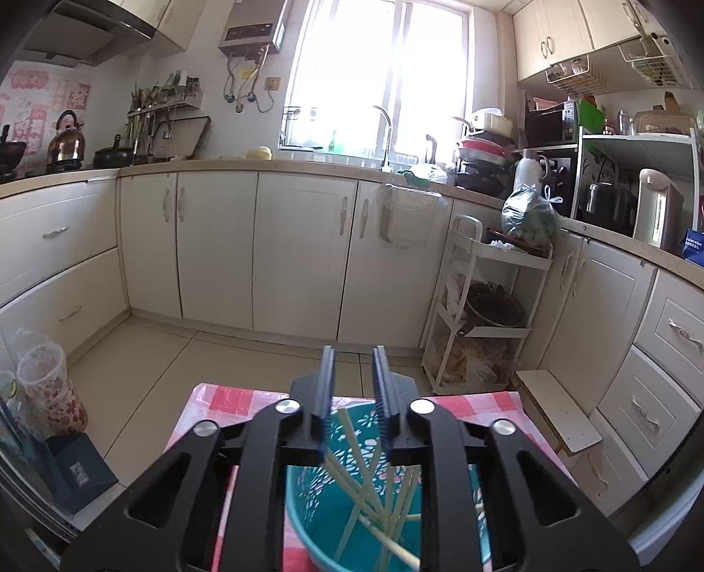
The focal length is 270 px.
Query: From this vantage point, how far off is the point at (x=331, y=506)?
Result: 17.3 centimetres.
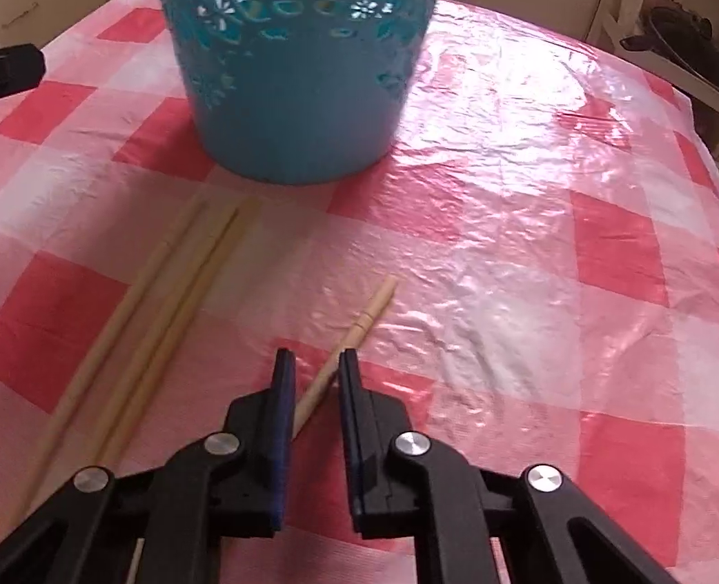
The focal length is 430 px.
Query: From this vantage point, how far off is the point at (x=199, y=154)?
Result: 18.0 centimetres.
